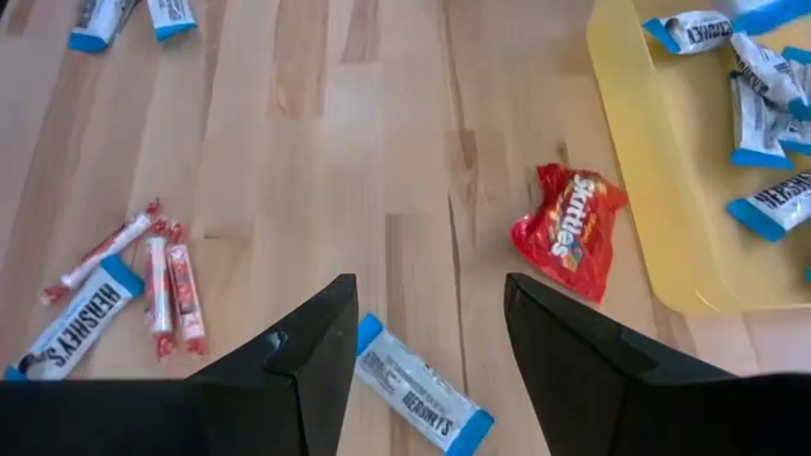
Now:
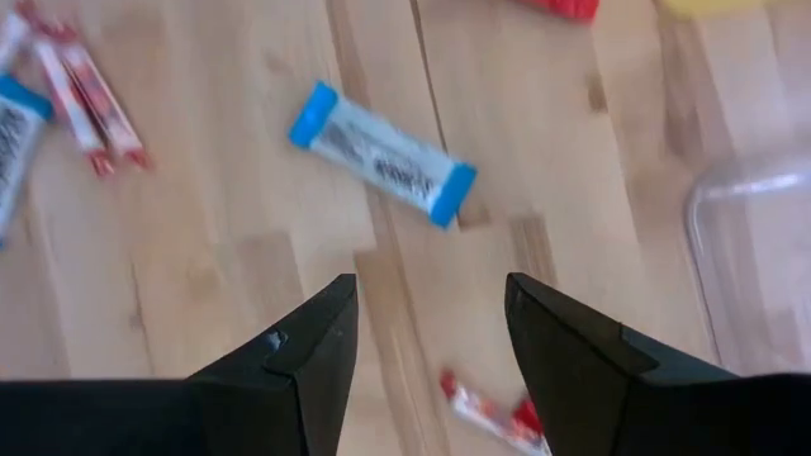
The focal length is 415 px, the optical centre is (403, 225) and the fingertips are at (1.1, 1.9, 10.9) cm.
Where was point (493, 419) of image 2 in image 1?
out of view
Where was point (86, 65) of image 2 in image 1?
[184, 263]
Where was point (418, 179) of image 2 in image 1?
[441, 418]
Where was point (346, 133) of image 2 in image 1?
[384, 365]
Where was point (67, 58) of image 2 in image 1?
[171, 255]
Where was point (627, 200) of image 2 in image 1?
out of view
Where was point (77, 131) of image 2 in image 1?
[156, 314]
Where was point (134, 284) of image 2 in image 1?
out of view
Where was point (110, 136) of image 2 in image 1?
[182, 323]
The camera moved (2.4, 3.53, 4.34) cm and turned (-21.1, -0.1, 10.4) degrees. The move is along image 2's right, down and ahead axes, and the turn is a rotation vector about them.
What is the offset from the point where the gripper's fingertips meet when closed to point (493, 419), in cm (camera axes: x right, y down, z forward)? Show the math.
Match in image 1: out of view, so can't triangulate
Depth by eye ≈ 21.1 cm
Right of the camera ≈ 4.7 cm
Down from the camera ≈ 10.0 cm
Offset = (right, down, depth) − fingertips = (4.7, 10.0, 21.1) − (1.1, 1.9, 10.9) = (3.6, 8.1, 10.2) cm
Between the fingers? no
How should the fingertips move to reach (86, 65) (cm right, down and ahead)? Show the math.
Match in image 1: (184, 263)
Lens distortion: small
With the camera's turn undone = (184, 263) rotated by (21.1, 0.1, -10.4) degrees = (178, 149)
Parallax in x = 178 − 86 = 92 px
Pixels from centre = 178 − 403 = -225 px
Depth = (focal length × move right − pixels from centre × move ahead) / parallax = (415 × 2.4 − (-225) × 4.34) / 92 = (996 − (-976.5)) / 92 = 1972.5 / 92 = 21.4 cm
Right of the camera ≈ -16.6 cm
Down from the camera ≈ -8.4 cm
Offset = (right, down, depth) − fingertips = (-16.6, -8.4, 21.4) − (1.1, 1.9, 10.9) = (-17.7, -10.3, 10.5) cm
Between the fingers? no
